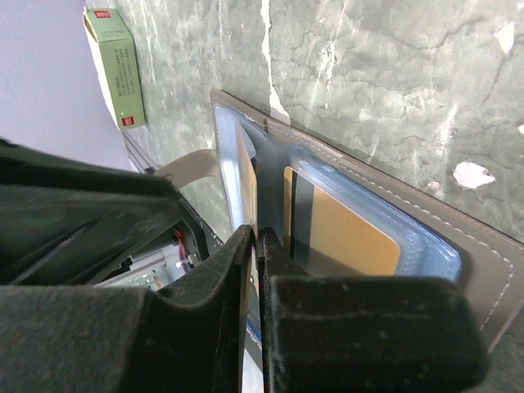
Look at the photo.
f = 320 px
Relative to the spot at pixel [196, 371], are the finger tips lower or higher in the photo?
higher
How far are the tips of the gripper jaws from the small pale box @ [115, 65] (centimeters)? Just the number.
26.1
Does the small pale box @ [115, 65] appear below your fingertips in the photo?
no
